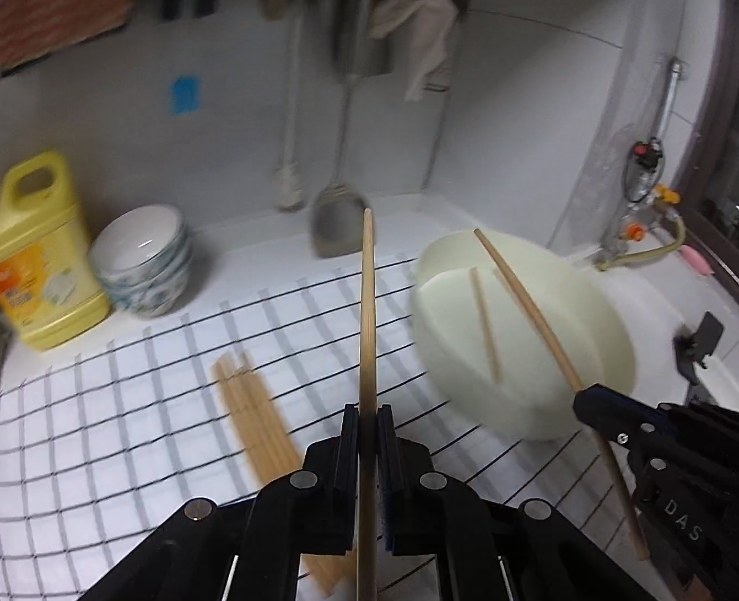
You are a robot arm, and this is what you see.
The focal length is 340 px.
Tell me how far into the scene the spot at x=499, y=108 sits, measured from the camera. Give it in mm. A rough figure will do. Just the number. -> 433
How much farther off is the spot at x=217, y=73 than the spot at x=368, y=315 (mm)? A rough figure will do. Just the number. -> 145
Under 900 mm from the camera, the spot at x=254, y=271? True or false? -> true
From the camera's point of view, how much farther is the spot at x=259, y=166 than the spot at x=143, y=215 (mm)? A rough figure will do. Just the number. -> 88
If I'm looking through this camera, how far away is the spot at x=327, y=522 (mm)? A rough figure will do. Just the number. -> 64
